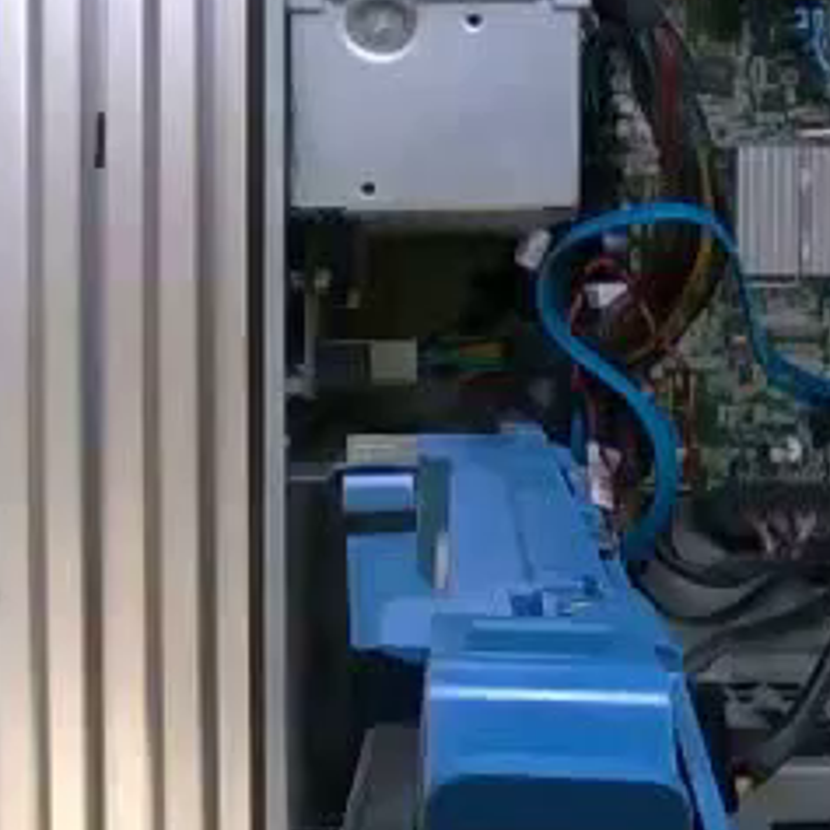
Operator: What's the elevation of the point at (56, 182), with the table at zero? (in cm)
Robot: 0.0 centimeters
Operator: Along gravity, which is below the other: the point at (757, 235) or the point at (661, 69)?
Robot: The point at (757, 235)
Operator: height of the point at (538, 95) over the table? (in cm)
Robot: 16.0 centimeters
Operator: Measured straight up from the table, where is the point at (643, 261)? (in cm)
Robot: 6.6 centimeters
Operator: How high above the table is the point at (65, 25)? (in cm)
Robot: 0.0 centimeters
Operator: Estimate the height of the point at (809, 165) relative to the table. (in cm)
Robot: 2.3 centimeters
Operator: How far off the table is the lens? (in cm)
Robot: 45.8 centimeters
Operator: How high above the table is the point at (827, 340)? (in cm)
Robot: 1.5 centimeters
